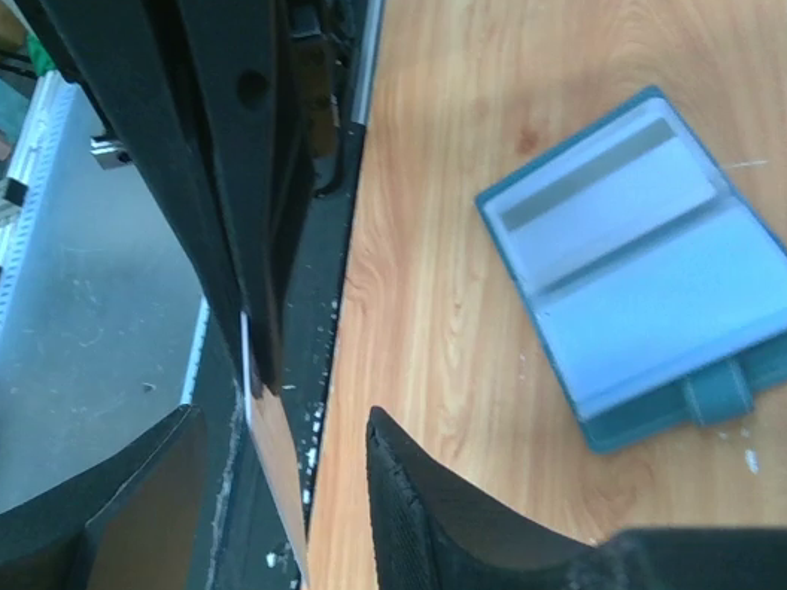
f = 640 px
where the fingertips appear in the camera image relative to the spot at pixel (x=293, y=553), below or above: Above.
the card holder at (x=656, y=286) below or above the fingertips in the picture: Above.
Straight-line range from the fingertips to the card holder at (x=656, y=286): 0.21m.
